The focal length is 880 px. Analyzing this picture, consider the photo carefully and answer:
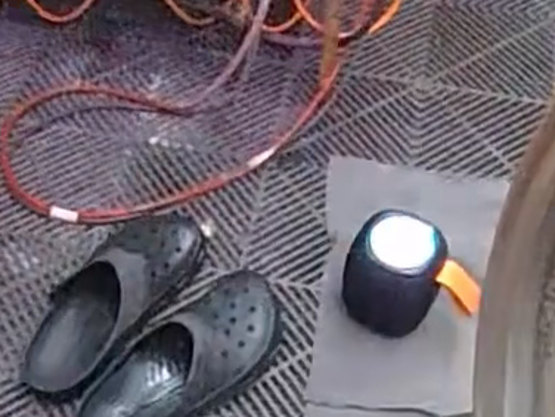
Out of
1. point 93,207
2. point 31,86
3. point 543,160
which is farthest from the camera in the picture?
point 31,86

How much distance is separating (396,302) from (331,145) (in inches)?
12.63

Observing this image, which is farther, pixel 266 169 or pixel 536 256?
pixel 266 169

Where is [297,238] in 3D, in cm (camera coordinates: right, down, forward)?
(2.7, 4.1, 117.7)

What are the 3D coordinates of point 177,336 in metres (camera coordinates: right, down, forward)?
(-0.117, 0.150, 1.026)

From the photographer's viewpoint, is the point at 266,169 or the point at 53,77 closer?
the point at 266,169

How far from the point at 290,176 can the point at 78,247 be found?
0.308m

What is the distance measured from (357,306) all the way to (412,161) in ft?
0.974

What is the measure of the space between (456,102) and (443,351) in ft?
1.491

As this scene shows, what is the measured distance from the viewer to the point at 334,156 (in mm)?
1260

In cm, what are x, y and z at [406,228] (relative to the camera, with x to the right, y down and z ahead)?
(14.9, 2.3, 101.7)

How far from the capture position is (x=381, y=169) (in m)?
1.251

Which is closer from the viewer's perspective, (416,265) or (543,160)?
(543,160)

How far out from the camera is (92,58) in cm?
139.8

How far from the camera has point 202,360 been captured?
97.2cm

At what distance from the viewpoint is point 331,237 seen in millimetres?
1174

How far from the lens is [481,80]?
54.06 inches

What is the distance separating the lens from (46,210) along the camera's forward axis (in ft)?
3.862

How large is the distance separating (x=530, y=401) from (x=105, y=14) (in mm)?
1185

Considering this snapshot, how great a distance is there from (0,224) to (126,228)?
0.184 m

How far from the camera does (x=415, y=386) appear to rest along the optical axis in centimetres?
100.5

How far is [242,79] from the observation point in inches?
52.43

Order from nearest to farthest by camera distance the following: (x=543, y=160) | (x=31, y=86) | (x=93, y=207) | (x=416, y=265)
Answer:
(x=543, y=160), (x=416, y=265), (x=93, y=207), (x=31, y=86)
